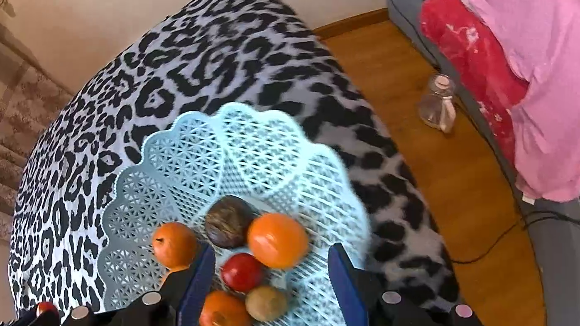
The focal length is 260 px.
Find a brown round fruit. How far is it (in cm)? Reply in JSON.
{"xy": [266, 301], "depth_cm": 16.1}
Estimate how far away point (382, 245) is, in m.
0.166
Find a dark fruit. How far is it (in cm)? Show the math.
Location: (229, 219)
Edge pixels: (219, 247), (236, 197)
Apparent size = √((236 − 219)² + (247 − 197)²) = 53 px
Physical size ≈ 4.0 cm
Distance from the camera = focal length × physical size ÷ apparent size = 260 × 4.0 ÷ 53 = 19.6 cm
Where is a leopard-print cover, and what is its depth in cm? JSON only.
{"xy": [236, 42], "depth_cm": 27.7}
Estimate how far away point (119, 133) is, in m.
0.303
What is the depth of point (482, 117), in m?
0.699
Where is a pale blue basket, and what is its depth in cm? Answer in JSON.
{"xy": [243, 151], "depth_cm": 20.1}
